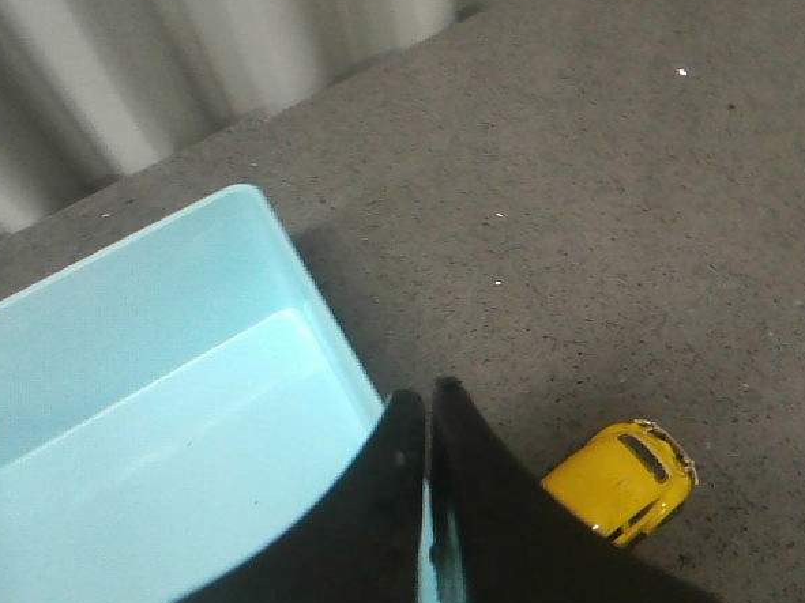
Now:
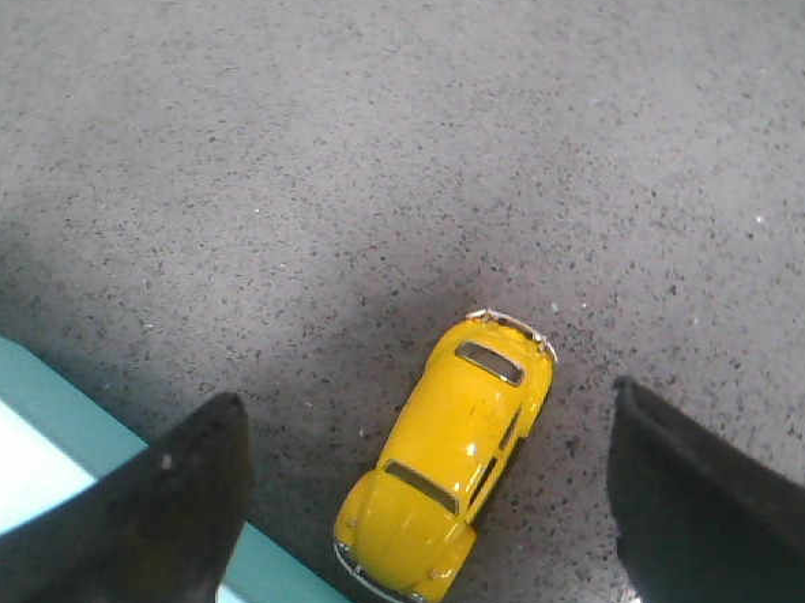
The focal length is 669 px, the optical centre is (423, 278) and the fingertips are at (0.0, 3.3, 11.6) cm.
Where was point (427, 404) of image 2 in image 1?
[583, 463]
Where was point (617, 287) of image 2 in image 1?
[768, 452]
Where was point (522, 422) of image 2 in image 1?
[651, 516]
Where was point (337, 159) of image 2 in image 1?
[571, 270]
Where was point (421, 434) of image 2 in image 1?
[572, 482]
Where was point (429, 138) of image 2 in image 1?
[649, 280]
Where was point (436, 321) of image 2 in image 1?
[605, 416]
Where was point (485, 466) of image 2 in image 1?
[614, 529]
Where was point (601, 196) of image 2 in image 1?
[779, 376]
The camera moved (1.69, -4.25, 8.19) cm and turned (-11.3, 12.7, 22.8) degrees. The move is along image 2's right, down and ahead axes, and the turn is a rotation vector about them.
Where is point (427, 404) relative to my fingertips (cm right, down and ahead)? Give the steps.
In image 1: (583, 463)
Lens distortion: small
With the camera's turn undone = (583, 463) rotated by (11.3, -12.7, -22.8) degrees = (463, 283)
Disparity in y = 283 - 404 = -121 px
Pixels from centre = 283 - 278 = 5 px
Depth = (focal length · move down - pixels from centre · move ahead) / disparity = (669 · (-4.25) - 5 · 8.19) / (-121) = (-2843.25 - 40.95) / (-121) = -2884.2 / (-121) = 23.8 cm
Right of the camera = (x - centre x) · depth / focal length = (427 - 423) · 23.8 / 669 = 0.1 cm
Down from the camera = (y - centre y) · depth / focal length = (404 - 278) · 23.8 / 669 = 4.5 cm
From the fingertips = (right, down, depth) - fingertips = (0.1, 4.5, 23.8) - (0.0, 3.3, 11.6) = (0.1, 1.2, 12.2) cm
Between the fingers? no
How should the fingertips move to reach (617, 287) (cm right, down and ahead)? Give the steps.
In image 1: (768, 452)
Lens distortion: small
With the camera's turn undone = (768, 452) rotated by (11.3, -12.7, -22.8) degrees = (608, 206)
Disparity in y = 206 - 287 = -81 px
Pixels from centre = 206 - 278 = -72 px
Depth = (focal length · move down - pixels from centre · move ahead) / disparity = (669 · (-4.25) - (-72) · 8.19) / (-81) = (-2843.25 - (-589.68)) / (-81) = -2253.57 / (-81) = 27.8 cm
Right of the camera = (x - centre x) · depth / focal length = (617 - 423) · 27.8 / 669 = 8.1 cm
Down from the camera = (y - centre y) · depth / focal length = (287 - 278) · 27.8 / 669 = 0.4 cm
From the fingertips = (right, down, depth) - fingertips = (8.1, 0.4, 27.8) - (0.0, 3.3, 11.6) = (8.1, -2.9, 16.2) cm
Between the fingers? no
